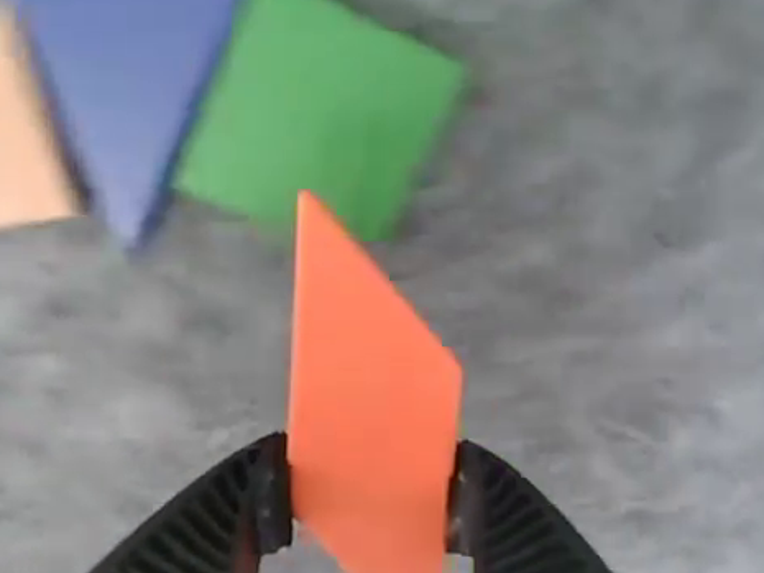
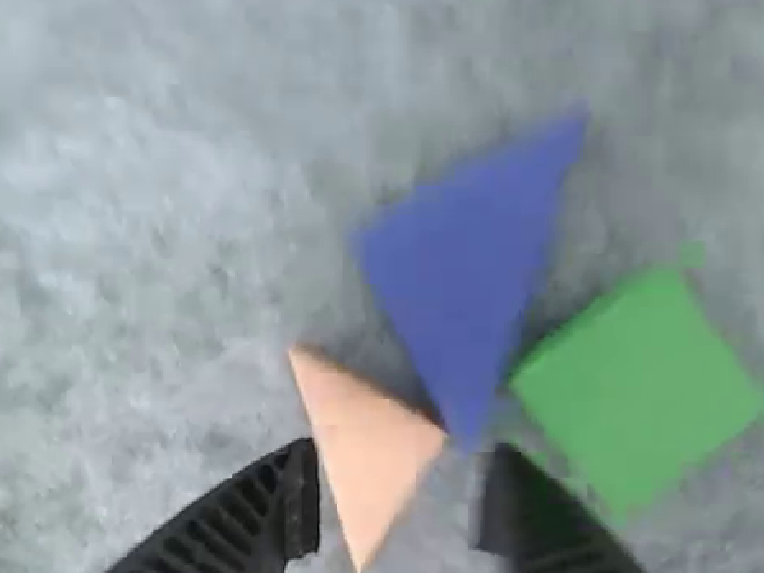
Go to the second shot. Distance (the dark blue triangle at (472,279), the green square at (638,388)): 0.04 metres
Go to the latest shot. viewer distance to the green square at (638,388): 0.14 metres
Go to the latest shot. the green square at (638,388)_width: 0.04 metres
